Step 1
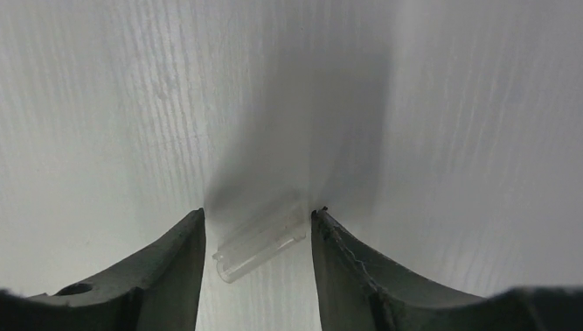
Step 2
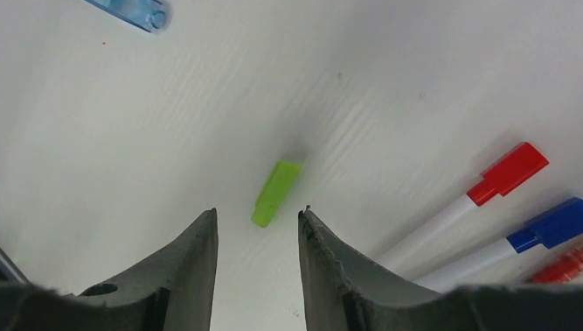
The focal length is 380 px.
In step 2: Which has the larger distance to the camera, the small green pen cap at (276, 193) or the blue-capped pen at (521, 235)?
The small green pen cap.
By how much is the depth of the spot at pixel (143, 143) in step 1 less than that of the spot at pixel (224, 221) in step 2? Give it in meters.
0.090 meters.
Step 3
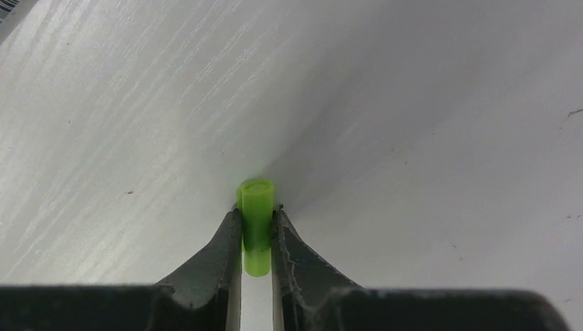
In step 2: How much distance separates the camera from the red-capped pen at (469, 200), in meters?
0.184 meters.
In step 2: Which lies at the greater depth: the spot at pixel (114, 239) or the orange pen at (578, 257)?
The spot at pixel (114, 239).
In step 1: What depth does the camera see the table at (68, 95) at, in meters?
0.134 meters.
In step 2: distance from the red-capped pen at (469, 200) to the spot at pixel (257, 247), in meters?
0.117 meters.
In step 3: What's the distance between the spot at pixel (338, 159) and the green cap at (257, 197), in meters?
0.033 meters.
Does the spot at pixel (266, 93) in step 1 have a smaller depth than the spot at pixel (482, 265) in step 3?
Yes.
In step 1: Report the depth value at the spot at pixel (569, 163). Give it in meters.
0.139 meters.
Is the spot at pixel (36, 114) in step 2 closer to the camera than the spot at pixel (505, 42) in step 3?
No.
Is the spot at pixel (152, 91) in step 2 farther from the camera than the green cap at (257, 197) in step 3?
Yes.
